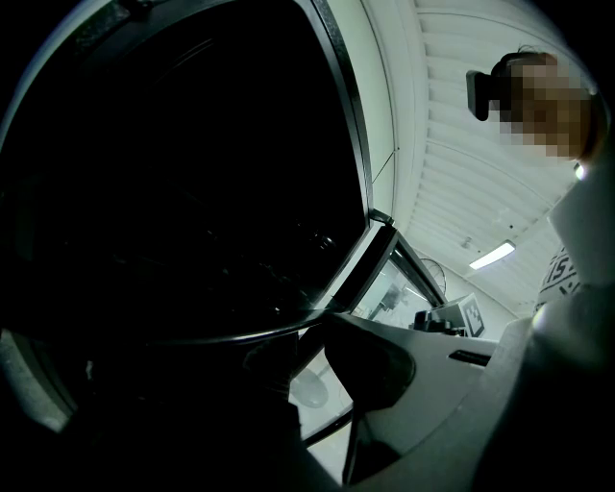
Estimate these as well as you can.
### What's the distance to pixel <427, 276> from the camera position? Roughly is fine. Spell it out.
twenty-seven centimetres

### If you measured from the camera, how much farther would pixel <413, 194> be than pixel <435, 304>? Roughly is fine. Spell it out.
one hundred seventy-two centimetres

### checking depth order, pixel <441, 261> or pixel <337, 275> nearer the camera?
pixel <337, 275>

